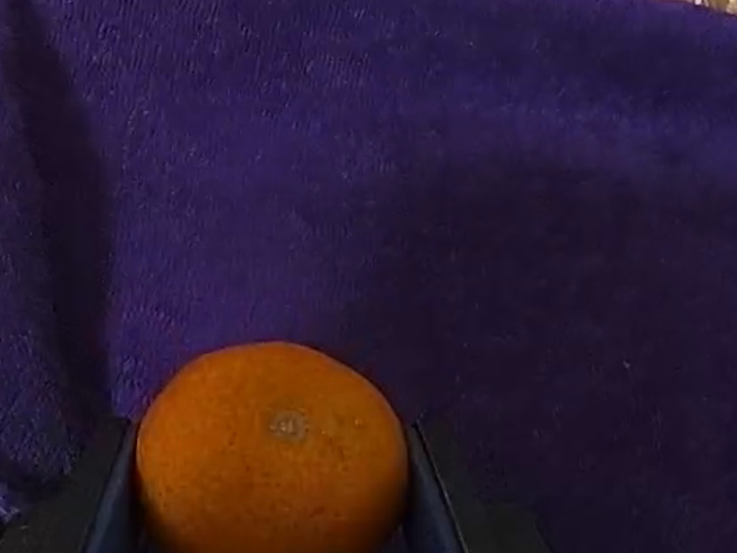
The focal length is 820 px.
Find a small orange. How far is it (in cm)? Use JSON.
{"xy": [272, 459], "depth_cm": 10.1}
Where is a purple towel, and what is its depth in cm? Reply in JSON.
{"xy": [675, 256], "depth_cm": 17.9}
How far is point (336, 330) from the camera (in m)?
0.157
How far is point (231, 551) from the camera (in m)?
0.099
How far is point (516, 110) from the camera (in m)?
0.188
